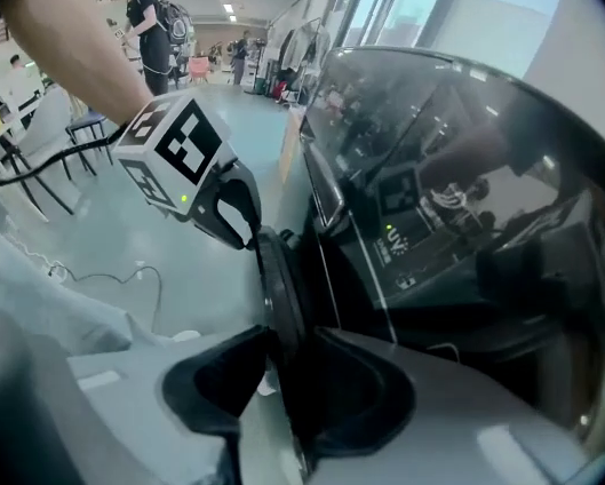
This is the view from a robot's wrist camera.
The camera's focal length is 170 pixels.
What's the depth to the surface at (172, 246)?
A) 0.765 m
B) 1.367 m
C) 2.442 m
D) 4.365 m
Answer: A)
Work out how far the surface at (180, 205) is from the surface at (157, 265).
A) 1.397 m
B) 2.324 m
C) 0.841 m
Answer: C)
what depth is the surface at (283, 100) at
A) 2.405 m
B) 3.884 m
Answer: A)
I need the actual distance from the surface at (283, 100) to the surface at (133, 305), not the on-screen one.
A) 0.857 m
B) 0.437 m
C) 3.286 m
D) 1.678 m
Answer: C)
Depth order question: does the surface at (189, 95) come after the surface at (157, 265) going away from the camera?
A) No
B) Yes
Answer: A)
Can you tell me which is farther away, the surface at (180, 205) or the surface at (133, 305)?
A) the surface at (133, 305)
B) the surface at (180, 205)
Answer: A)
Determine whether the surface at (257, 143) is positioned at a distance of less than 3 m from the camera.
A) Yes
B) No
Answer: A)
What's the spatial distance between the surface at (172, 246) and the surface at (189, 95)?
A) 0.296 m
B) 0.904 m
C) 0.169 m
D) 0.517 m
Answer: B)
